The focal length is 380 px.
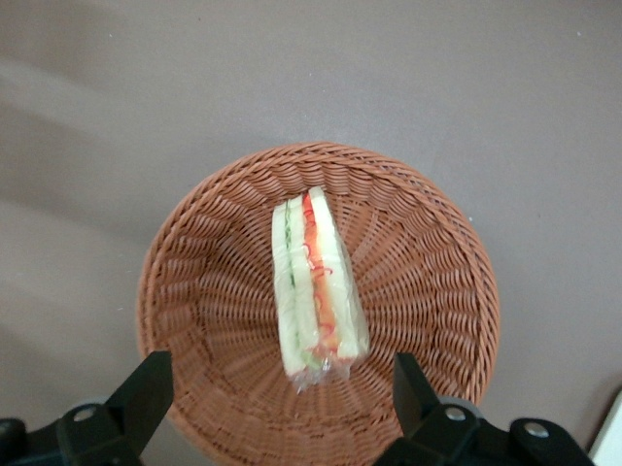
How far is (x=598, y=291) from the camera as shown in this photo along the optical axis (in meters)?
0.346

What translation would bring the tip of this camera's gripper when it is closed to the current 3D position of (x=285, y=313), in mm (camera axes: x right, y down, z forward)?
(-7, -3, 86)

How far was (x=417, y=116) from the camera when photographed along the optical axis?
13.23 inches

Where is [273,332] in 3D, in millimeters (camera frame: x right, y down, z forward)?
(-37, 87, 346)

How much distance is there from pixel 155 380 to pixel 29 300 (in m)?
0.324

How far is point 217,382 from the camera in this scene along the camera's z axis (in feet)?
1.145

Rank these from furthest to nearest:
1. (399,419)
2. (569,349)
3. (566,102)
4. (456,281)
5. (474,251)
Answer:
(569,349)
(566,102)
(456,281)
(474,251)
(399,419)

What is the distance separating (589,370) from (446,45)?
32.8 cm

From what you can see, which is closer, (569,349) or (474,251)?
(474,251)

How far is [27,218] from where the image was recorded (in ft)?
1.178

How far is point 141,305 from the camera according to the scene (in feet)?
1.013

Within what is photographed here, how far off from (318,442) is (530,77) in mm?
378

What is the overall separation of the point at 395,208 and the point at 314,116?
11.1cm

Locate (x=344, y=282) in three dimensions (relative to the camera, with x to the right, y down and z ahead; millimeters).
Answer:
(21, 29, 253)

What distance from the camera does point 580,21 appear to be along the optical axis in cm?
32.3

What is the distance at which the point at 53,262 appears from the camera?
36.2 centimetres

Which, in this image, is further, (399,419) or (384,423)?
(384,423)

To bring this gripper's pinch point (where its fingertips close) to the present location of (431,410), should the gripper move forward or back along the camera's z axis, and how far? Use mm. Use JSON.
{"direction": "back", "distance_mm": 53}

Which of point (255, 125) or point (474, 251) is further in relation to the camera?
point (255, 125)

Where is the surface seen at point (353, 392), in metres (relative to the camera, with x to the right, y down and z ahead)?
(0.037, 0.143, 0.348)

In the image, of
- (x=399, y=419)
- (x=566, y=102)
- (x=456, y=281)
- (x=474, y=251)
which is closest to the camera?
(x=399, y=419)

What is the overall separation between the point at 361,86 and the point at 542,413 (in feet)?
1.154

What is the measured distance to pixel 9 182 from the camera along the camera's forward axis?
1.168ft

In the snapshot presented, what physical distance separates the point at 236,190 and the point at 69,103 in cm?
19.0

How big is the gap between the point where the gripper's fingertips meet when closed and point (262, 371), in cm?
20.3

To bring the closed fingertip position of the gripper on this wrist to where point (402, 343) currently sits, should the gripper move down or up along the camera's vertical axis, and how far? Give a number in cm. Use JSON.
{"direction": "down", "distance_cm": 4.3}

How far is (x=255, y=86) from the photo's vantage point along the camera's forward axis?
339 mm
